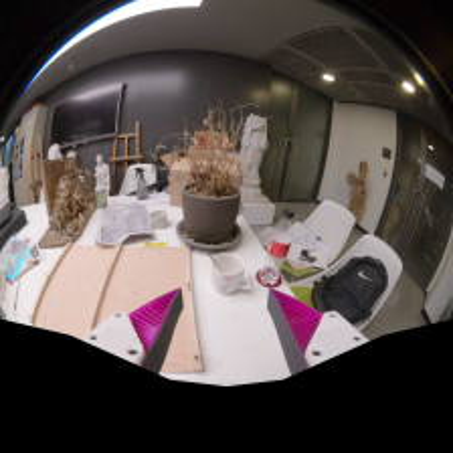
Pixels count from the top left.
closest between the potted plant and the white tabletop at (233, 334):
white tabletop
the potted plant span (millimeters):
312
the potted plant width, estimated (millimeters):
197
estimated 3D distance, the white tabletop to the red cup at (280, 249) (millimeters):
249
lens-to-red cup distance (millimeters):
453
